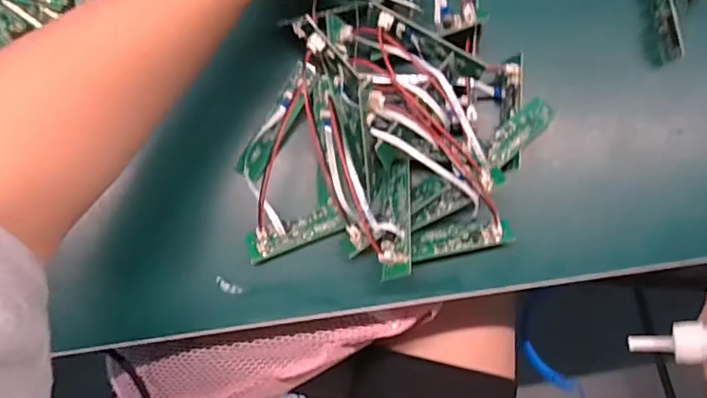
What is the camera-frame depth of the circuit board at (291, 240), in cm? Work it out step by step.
Edge pixels: (248, 251), (340, 216)
Actual size parallel to the image plane: about 6.6 cm
Apparent size = sqrt((340 - 248)^2 + (251 - 216)^2) = 98 px
Focal length: about 540 px
Distance = focal length * actual size / apparent size = 540 * 6.6 / 98 = 36.4 cm
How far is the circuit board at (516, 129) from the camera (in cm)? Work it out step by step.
Edge pixels: (488, 159), (548, 105)
Actual size parallel to the image plane: about 5.6 cm
Apparent size = sqrt((548 - 488)^2 + (159 - 105)^2) = 81 px
Distance = focal length * actual size / apparent size = 540 * 5.6 / 81 = 37.3 cm
